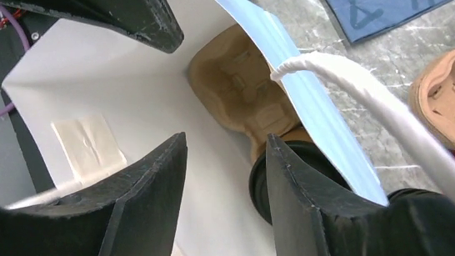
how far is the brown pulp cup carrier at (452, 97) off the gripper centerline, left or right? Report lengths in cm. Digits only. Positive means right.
27.4
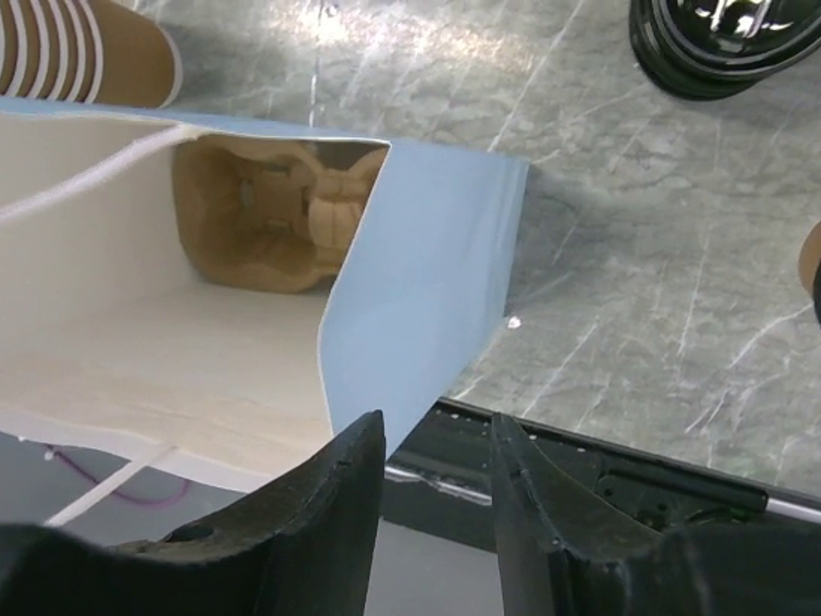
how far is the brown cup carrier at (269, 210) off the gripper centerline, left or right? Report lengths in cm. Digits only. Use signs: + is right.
-12.5
